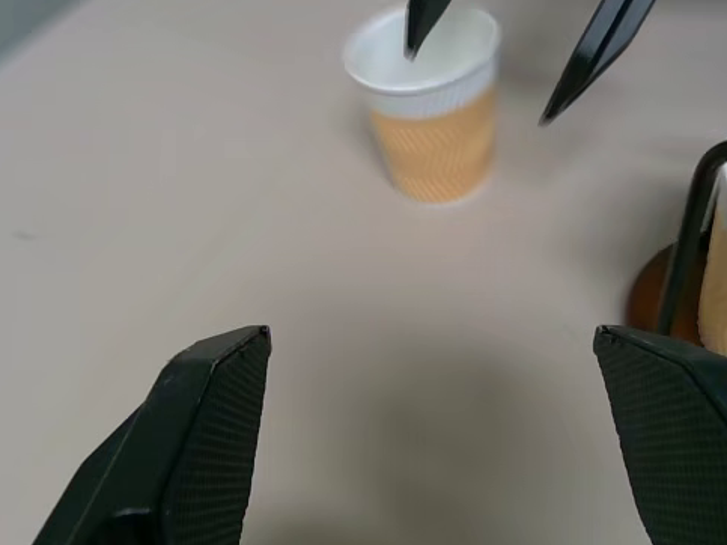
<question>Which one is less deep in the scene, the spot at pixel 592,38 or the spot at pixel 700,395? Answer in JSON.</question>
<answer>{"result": "spot at pixel 700,395"}</answer>
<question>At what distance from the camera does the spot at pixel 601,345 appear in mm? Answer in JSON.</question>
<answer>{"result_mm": 104}</answer>
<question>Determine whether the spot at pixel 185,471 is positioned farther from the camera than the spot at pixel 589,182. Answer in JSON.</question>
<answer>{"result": false}</answer>
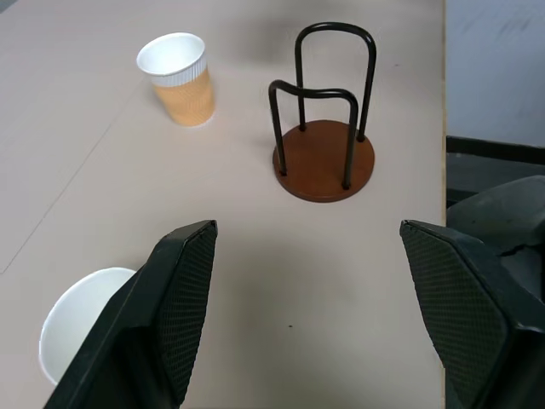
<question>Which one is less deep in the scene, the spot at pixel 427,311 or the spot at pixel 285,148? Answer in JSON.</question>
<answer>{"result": "spot at pixel 427,311"}</answer>
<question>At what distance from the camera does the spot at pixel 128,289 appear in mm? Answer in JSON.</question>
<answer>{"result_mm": 66}</answer>
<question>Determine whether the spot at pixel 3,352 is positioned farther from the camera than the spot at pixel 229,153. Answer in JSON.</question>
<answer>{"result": false}</answer>
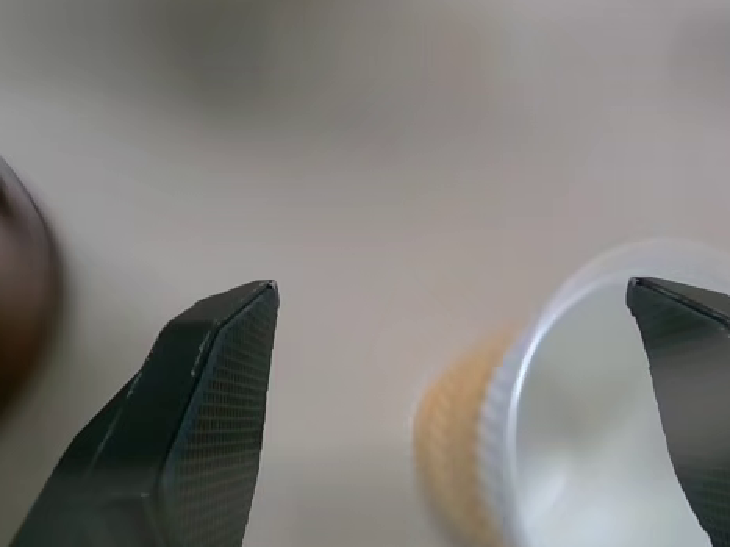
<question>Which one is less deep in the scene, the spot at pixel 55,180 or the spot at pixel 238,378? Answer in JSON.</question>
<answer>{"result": "spot at pixel 238,378"}</answer>
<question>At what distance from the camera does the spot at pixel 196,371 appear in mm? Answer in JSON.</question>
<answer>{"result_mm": 70}</answer>
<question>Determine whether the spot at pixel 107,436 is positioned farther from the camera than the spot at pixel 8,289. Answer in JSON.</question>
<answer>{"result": false}</answer>
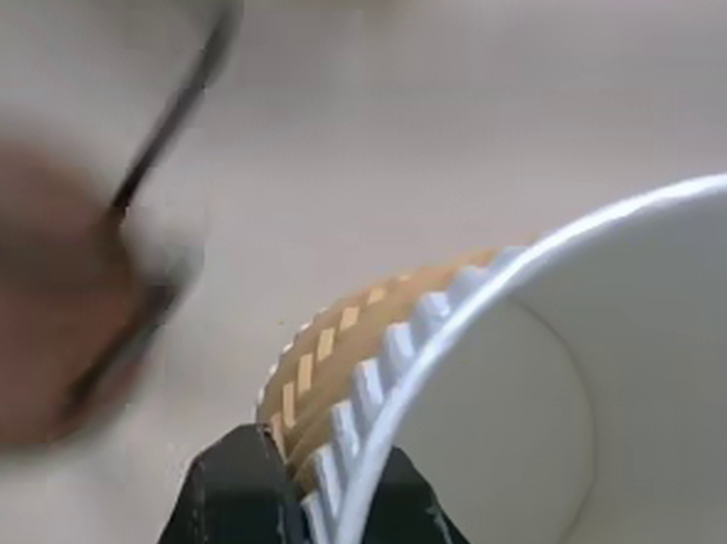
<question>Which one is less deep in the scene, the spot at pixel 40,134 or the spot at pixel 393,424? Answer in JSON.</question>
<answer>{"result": "spot at pixel 393,424"}</answer>
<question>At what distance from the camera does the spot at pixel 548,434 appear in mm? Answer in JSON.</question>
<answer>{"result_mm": 141}</answer>
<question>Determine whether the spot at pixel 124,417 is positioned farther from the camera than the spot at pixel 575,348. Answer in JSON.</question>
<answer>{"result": true}</answer>
